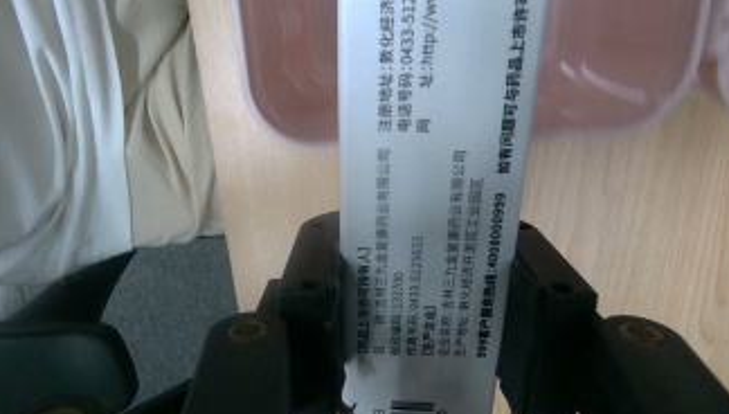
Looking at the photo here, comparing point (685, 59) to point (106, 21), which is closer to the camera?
point (685, 59)

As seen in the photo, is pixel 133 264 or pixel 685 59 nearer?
pixel 685 59

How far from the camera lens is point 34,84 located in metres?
0.306

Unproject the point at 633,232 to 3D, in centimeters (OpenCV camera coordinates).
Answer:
(18.2, 1.8, 32.8)

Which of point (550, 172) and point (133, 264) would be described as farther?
point (133, 264)

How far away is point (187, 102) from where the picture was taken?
35.7cm

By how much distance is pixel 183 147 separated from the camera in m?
0.361

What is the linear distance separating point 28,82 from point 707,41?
0.350 metres

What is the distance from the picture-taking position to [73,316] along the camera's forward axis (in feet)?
1.463

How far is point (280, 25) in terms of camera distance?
0.664 ft

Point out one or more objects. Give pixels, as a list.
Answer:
- pink box [613, 64]

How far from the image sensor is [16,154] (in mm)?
311

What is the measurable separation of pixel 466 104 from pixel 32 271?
44.6cm

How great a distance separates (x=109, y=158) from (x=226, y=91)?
11.1cm

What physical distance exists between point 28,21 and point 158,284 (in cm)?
90.4

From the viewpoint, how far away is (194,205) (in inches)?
14.85

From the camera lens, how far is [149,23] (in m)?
0.344

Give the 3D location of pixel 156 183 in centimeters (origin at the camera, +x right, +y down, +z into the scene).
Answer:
(-15.5, -1.7, 36.6)
